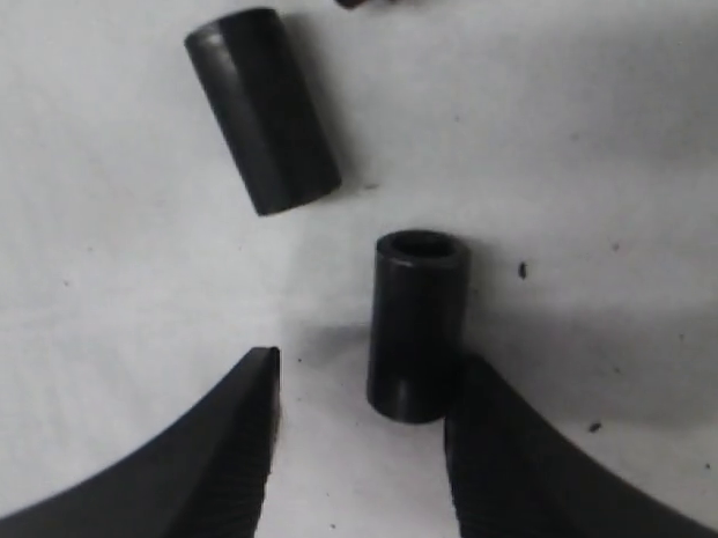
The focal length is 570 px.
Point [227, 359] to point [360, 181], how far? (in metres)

0.055

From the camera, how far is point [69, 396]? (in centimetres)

15.4

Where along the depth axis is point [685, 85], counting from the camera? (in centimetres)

8.8

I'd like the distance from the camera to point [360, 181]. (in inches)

4.3

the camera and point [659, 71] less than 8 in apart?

yes

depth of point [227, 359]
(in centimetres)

13.4

